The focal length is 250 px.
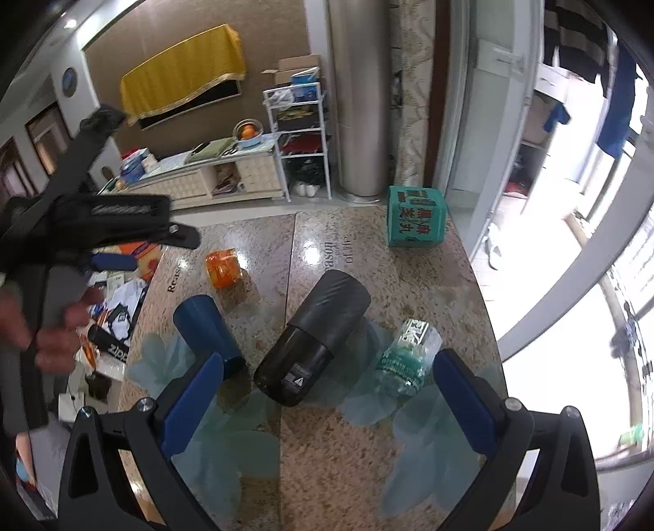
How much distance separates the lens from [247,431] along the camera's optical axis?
28.5 centimetres

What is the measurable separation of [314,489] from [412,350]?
0.22m

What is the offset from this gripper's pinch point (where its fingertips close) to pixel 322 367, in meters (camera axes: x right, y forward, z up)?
(-0.010, 0.161, -0.071)

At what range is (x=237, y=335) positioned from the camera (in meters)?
0.37

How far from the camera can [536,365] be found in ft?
2.37

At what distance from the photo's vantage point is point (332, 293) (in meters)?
0.32

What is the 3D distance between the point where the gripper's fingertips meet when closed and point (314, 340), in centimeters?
16.2

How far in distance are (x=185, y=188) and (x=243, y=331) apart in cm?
188.5

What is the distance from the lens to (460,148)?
1.23m

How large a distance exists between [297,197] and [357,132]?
0.68 m

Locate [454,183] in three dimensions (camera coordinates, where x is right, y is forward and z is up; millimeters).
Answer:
(848, 1473, 648)

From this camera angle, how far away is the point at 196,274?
0.46 metres

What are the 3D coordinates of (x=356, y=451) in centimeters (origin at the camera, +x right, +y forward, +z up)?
(3.4, 26.3, -21.9)

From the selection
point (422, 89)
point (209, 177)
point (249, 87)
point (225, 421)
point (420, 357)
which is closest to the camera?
point (420, 357)

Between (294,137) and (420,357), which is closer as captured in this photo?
(420,357)

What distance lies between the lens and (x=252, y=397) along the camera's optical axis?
31.5 cm

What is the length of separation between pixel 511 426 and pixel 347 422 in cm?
27.3

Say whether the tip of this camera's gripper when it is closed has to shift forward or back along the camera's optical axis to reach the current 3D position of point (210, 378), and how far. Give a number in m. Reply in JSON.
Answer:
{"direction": "back", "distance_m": 0.032}

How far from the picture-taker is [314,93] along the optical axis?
1158 mm

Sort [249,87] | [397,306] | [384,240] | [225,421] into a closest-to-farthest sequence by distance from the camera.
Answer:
[225,421]
[397,306]
[384,240]
[249,87]

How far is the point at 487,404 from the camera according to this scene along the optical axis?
6.9cm

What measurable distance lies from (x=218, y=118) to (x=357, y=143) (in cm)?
116.9

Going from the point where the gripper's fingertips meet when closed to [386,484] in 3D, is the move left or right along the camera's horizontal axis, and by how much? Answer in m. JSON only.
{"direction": "right", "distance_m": 0.070}

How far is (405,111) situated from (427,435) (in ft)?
4.78

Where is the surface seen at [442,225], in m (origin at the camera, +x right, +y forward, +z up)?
(0.183, 0.373, 0.085)

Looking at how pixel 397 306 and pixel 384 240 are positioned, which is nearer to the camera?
pixel 397 306

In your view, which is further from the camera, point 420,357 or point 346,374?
point 346,374
